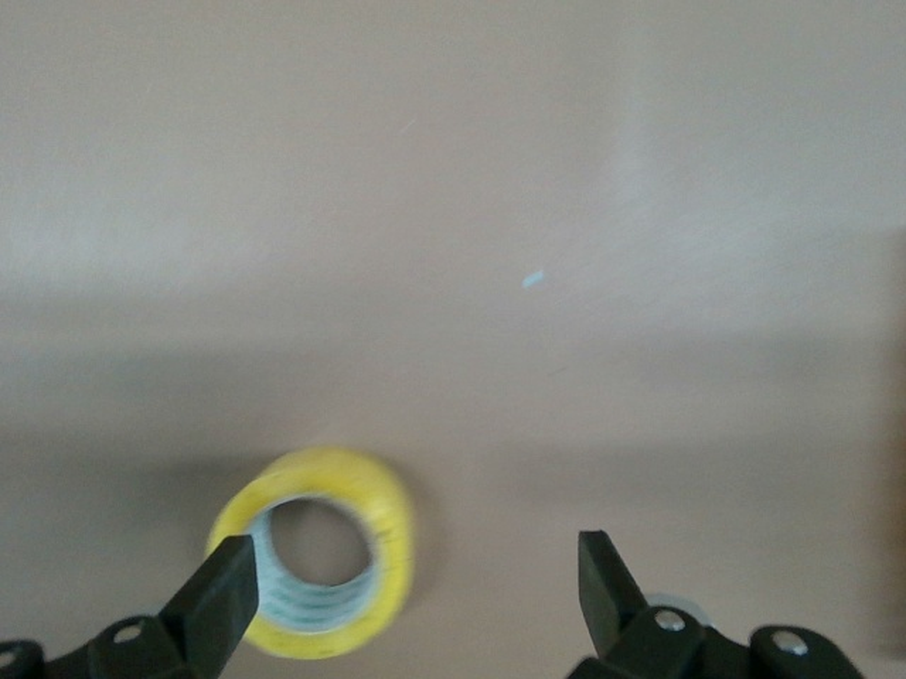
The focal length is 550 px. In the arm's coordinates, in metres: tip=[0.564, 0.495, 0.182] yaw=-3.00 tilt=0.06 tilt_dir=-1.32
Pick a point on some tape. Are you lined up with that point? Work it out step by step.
Tape: at (309, 621)
Going straight down, the gripper lands at: (438, 419)
Error right in the image ~ -0.074 m
Error up in the image ~ -0.107 m
Image right, in the arm's axes = (cos(yaw), sin(yaw)) = (cos(-3.00), sin(-3.00)) = (-0.990, -0.141)
Image up, in the arm's axes = (-sin(yaw), cos(yaw)) = (0.141, -0.990)
Move = error right * image right + error up * image up = -0.074 * (-0.990, -0.141) + (-0.107) * (0.141, -0.990) = (0.058, 0.116) m
Target = tip + move = (0.564, 0.495) + (0.058, 0.116) = (0.622, 0.611) m
Length of the move = sqrt(0.058**2 + 0.116**2) = 0.130 m
Lined up (within 0.02 m)? 0.130 >= 0.02, so no
